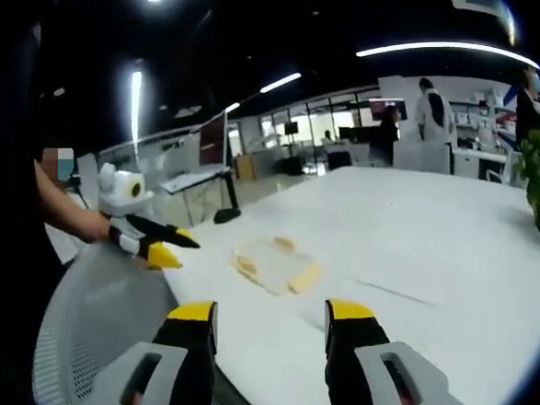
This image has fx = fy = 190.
The spot at pixel 174,147 sits 4.60m from the camera.
The range from the camera to the spot at pixel 193,281 is 0.35m.
The spot at pixel 174,147 lies at a distance from the spot at pixel 295,180 of about 3.27m.
Of the pair the spot at pixel 295,180 and the spot at pixel 318,302, the one farther out is the spot at pixel 295,180.
The spot at pixel 148,259 sits 0.22m from the camera.
Relative to the camera, the spot at pixel 247,136 sits at a depth of 5.38m.
Looking through the camera, the spot at pixel 335,124 is about 4.87m away.
